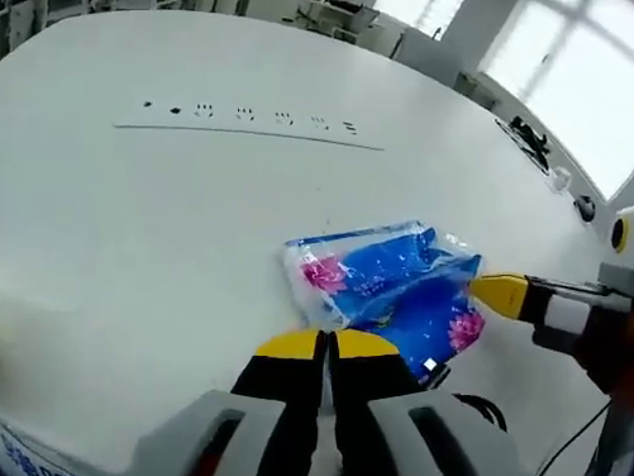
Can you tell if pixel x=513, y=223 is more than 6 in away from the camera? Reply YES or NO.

YES

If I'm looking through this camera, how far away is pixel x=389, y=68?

24.4 in

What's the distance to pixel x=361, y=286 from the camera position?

6.1 in

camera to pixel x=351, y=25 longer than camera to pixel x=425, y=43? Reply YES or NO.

YES

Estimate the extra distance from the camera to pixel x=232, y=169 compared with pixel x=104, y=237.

2.7 in

